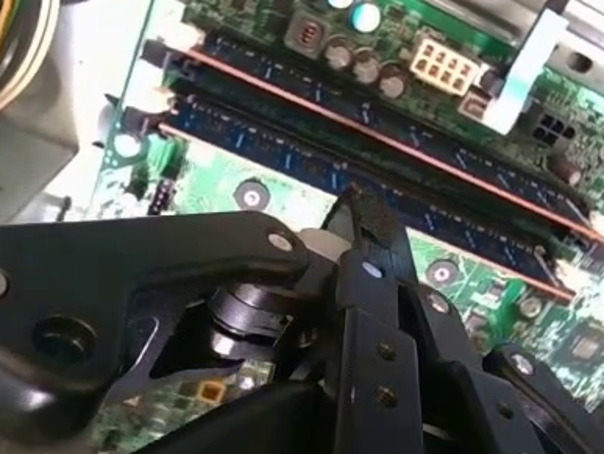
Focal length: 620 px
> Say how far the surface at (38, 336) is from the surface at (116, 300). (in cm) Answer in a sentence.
A string stretched from the surface at (38, 336) to the surface at (116, 300) would measure 1.1 cm.
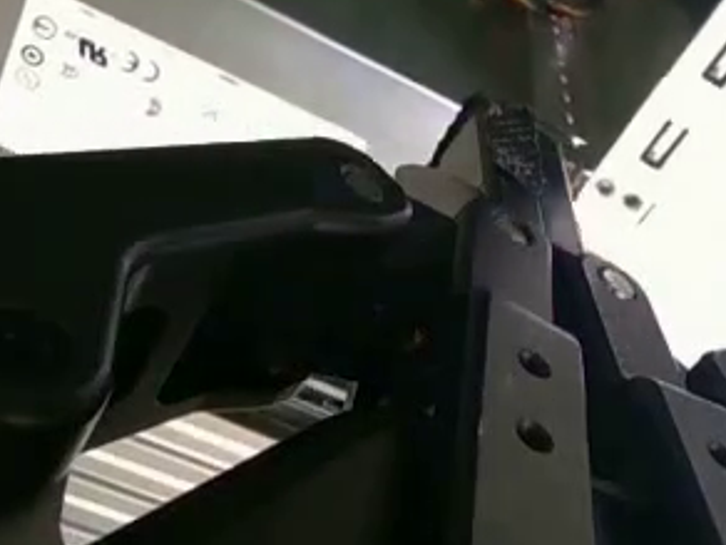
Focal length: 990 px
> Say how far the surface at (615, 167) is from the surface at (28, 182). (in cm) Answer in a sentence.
A string stretched from the surface at (615, 167) to the surface at (28, 182) would measure 14.2 cm.
